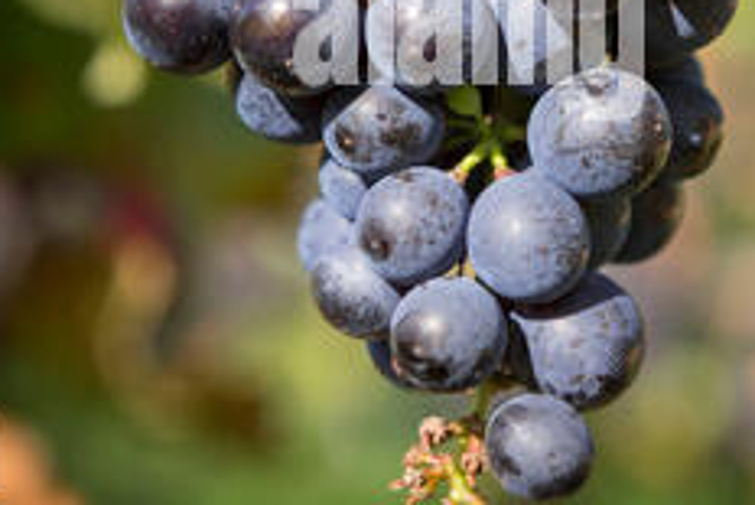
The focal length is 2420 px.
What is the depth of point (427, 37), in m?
0.291
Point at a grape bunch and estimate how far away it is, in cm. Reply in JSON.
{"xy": [483, 47], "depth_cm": 29.4}
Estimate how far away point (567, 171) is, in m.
0.297
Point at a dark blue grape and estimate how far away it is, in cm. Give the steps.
Location: (584, 343)
Edges: (561, 399), (610, 281)
Apparent size = √((610 - 561)² + (399 - 281)²) = 128 px
Real size ≈ 1.6 cm
Depth = focal length · real size / apparent size = 2420 · 1.6 / 128 = 30.2 cm
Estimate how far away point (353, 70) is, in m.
0.303
